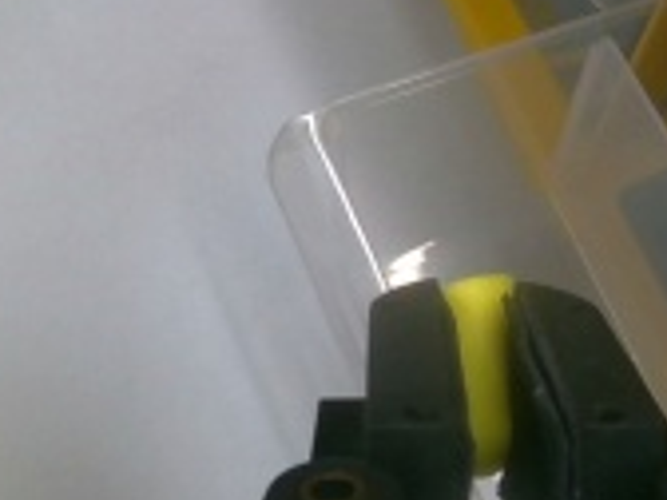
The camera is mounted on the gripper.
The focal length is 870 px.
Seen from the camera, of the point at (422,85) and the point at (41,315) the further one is the point at (41,315).
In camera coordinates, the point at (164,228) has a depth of 0.284 metres.
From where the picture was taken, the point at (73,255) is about 0.281 metres away.
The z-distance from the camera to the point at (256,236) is 0.281 metres.
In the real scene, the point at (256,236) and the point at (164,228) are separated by 0.030 metres, point to point.
